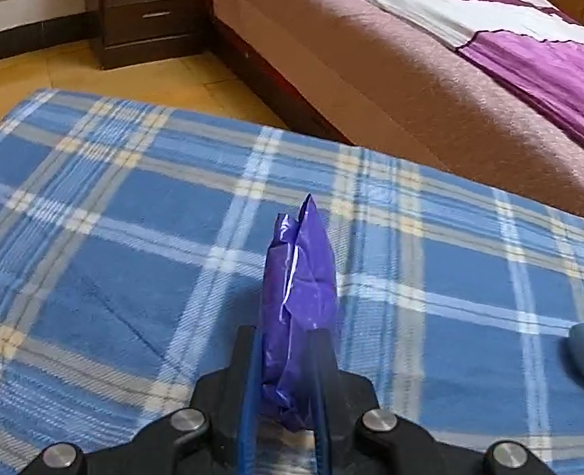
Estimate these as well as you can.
From the lens, the spot at pixel column 290, row 163 is about 229 mm away.
Of the spot at pixel column 58, row 69 and the spot at pixel column 580, row 440, the more distant from the viewpoint is the spot at pixel column 58, row 69.
For the spot at pixel column 232, row 113 versus the spot at pixel column 435, row 383, closer to the camera is the spot at pixel column 435, row 383.
The camera sees the spot at pixel column 23, row 370 at a depth of 124 mm.
The spot at pixel column 342, row 429 appears at a camera distance of 79 mm.
The spot at pixel column 342, row 429 and the spot at pixel column 232, row 113 are 1275 mm apart.
